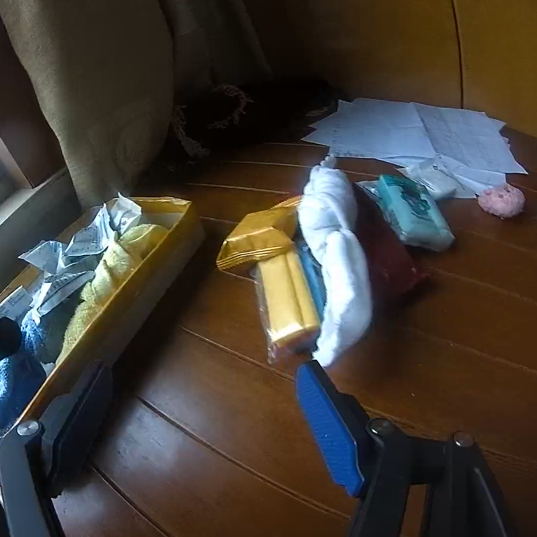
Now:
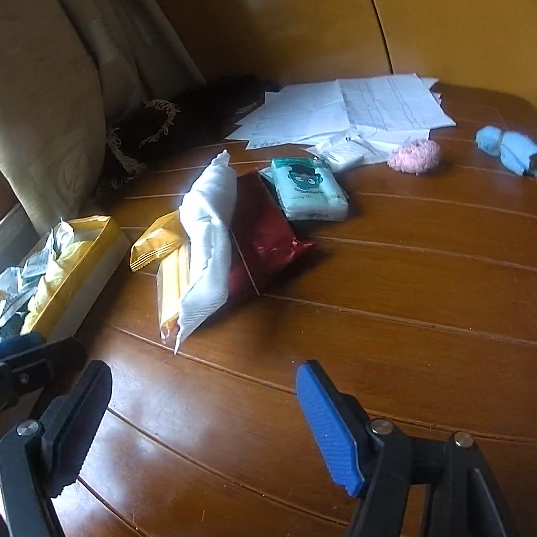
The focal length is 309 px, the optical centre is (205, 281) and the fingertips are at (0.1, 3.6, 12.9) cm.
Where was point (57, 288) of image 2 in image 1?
[125, 277]
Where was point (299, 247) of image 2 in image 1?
[418, 275]
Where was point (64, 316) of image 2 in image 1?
[129, 312]
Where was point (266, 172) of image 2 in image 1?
[367, 186]
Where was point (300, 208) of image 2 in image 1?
[416, 234]
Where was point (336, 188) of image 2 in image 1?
[441, 218]
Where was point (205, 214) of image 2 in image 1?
[336, 221]
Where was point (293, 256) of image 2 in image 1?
[414, 285]
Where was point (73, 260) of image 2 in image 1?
[143, 245]
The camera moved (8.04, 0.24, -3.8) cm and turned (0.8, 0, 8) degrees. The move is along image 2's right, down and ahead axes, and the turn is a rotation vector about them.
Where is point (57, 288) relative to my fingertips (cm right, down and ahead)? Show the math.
Match in image 1: (125, 277)
Lens distortion: too large to triangulate
Depth ≈ 28.2 cm
Right of the camera ≈ -14.7 cm
Down from the camera ≈ 0.7 cm
Offset = (right, down, depth) - fingertips = (-14.7, 0.7, 28.2) - (0.1, 3.6, 12.9) = (-14.8, -2.9, 15.3) cm
Is that point where the fingertips would close? no
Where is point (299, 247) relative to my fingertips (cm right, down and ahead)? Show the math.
Match in image 1: (418, 275)
Lens distortion: too large to triangulate
Depth ≈ 21.9 cm
Right of the camera ≈ 7.0 cm
Down from the camera ≈ -2.5 cm
Offset = (right, down, depth) - fingertips = (7.0, -2.5, 21.9) - (0.1, 3.6, 12.9) = (6.9, -6.1, 9.0) cm
Is that point where the fingertips would close? no
